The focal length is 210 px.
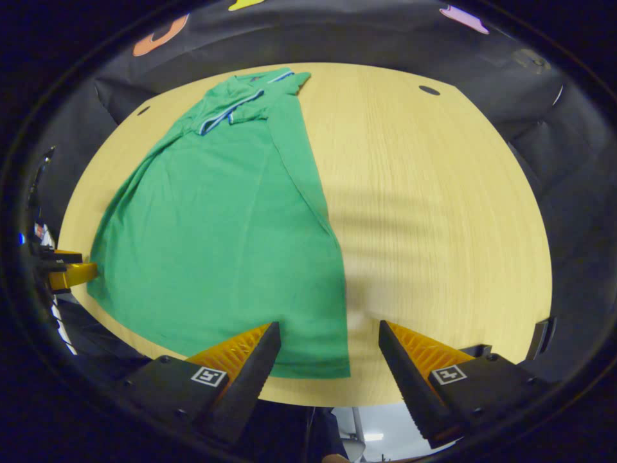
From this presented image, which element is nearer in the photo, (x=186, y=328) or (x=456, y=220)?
(x=186, y=328)

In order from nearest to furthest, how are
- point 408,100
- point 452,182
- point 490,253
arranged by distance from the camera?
point 490,253 → point 452,182 → point 408,100

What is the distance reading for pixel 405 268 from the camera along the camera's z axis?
166 mm

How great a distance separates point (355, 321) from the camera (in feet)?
0.50

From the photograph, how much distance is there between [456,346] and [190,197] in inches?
13.22

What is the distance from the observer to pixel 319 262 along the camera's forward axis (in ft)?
0.57

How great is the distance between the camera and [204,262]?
0.589 feet

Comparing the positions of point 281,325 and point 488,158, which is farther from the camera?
point 488,158

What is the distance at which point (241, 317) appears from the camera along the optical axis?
0.16m

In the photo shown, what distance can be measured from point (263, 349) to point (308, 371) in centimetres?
6.4

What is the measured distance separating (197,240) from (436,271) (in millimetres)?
235

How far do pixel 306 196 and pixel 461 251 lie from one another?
0.17 m

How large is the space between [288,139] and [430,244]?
213 millimetres

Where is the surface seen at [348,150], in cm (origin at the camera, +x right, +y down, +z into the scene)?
(4.6, -10.9, 22.5)

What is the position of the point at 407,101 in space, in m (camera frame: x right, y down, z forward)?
(0.175, -0.278, 0.278)

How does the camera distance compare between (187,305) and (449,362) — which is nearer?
(449,362)

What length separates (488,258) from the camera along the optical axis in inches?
6.20

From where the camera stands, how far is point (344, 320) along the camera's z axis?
0.15m

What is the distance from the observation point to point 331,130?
24.2 centimetres

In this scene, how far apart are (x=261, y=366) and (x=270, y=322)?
0.06m

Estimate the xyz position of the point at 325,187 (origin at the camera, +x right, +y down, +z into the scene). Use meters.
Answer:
(0.017, -0.051, 0.205)

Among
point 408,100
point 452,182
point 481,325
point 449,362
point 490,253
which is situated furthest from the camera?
point 408,100

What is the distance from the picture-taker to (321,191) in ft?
0.66
